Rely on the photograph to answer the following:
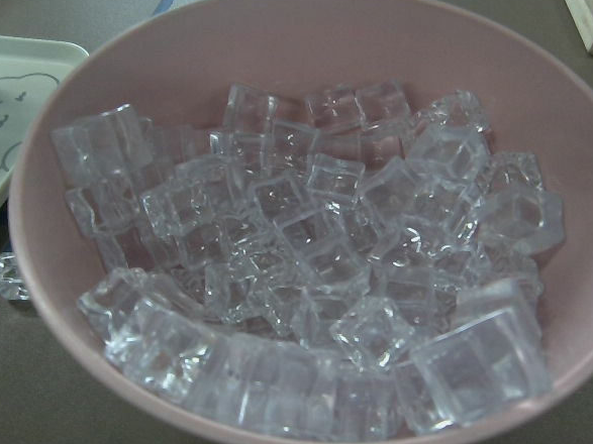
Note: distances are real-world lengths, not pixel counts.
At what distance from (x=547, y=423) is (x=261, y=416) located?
142 mm

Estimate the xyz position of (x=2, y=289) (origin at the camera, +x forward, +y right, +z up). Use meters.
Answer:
(0.223, -0.139, -0.032)

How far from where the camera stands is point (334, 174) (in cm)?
21.8

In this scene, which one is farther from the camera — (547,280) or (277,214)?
(277,214)

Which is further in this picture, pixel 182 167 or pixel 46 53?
pixel 46 53

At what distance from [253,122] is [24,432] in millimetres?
167

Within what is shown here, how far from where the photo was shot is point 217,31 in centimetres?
21.6

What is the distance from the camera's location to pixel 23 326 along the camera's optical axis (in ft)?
0.716

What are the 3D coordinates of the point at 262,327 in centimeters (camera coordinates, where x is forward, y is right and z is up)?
(17.7, -1.3, -4.0)

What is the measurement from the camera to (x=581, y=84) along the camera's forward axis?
0.571 feet

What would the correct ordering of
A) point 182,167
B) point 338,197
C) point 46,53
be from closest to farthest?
point 182,167, point 338,197, point 46,53

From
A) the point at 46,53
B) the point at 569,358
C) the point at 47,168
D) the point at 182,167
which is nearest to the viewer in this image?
the point at 569,358

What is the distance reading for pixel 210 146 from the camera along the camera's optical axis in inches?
8.38

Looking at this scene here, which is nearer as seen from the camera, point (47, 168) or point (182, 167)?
point (47, 168)

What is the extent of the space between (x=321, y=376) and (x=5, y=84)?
319mm

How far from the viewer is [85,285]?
15.0 centimetres

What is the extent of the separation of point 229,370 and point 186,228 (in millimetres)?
74

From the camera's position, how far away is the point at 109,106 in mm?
191

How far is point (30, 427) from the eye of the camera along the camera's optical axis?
191mm

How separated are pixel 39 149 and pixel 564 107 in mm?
192

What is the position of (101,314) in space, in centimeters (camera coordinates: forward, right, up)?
(13.4, -5.5, -2.6)

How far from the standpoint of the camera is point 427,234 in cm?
19.2

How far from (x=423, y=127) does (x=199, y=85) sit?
10.7 cm
